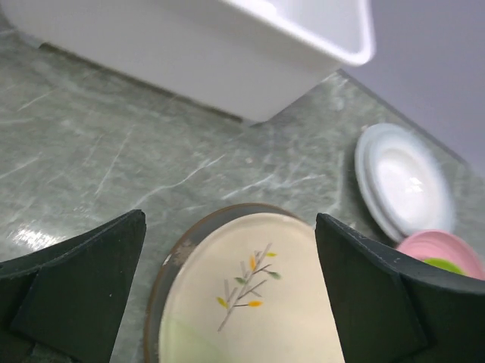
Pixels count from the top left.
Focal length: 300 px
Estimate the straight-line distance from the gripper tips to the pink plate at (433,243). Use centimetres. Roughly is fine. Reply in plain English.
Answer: Right now, the pink plate at (433,243) is 36 centimetres from the gripper tips.
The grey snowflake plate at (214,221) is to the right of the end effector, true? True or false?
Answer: False
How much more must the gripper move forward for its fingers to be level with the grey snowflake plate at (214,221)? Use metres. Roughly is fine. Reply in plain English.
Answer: Along where the gripper points, the separation between its tips and the grey snowflake plate at (214,221) is 0.07 metres.
